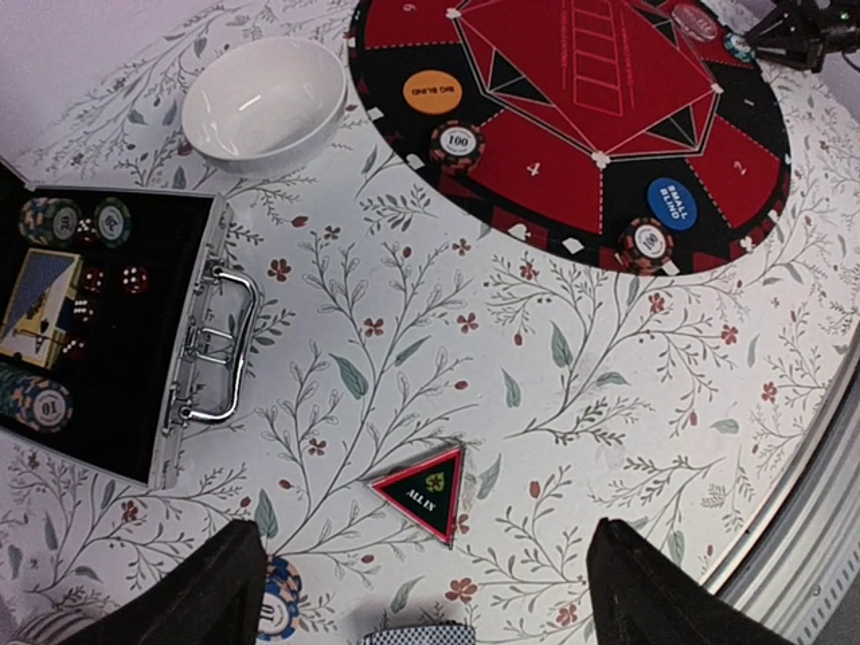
Where does the white bowl at (264, 108) sit relative to the end effector, in its frame, along all three axes? Answer in a sentence. Answer: Go 12.6 centimeters to the left, 9.7 centimeters up and 28.8 centimeters forward.
What offset, measured in the gripper's frame, separates the fingertips from the orange disc at (432, 90)? Reply in plain English. Answer: Approximately 0.3 centimeters to the right, 10.6 centimeters up and 33.4 centimeters forward.
Give the distance from the end effector fingertips to the blue disc at (669, 200). Tell me briefly. Answer: Around 34.4 centimeters, I'd say.
